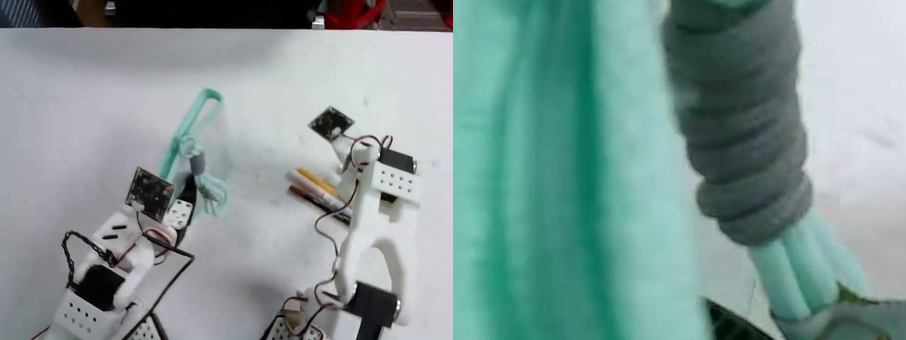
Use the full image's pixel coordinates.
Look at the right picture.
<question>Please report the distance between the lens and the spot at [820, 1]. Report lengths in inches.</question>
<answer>17.5 inches</answer>
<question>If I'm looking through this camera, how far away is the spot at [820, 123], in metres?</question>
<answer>0.356 metres</answer>
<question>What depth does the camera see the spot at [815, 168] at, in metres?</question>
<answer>0.331 metres</answer>
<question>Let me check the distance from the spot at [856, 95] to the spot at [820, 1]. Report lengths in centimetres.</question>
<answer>10.6 centimetres</answer>
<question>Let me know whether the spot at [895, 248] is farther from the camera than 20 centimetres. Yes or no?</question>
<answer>yes</answer>
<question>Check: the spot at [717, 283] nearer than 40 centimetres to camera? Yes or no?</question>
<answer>yes</answer>
